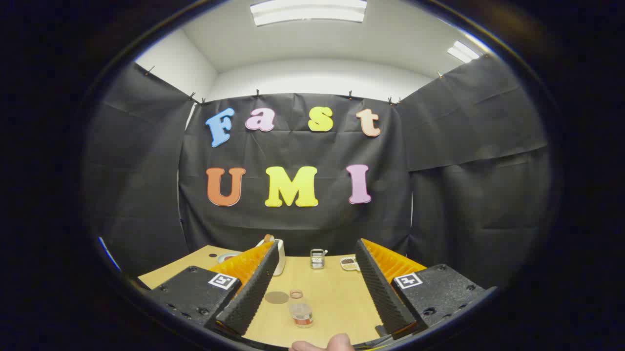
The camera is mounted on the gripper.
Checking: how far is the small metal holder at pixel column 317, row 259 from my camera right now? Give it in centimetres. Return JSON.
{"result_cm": 71.8}
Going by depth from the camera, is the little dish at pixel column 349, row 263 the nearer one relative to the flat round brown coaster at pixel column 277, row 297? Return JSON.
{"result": false}
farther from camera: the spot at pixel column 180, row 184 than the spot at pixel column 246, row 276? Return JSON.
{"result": true}
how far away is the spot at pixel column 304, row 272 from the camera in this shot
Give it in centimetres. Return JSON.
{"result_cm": 66.1}
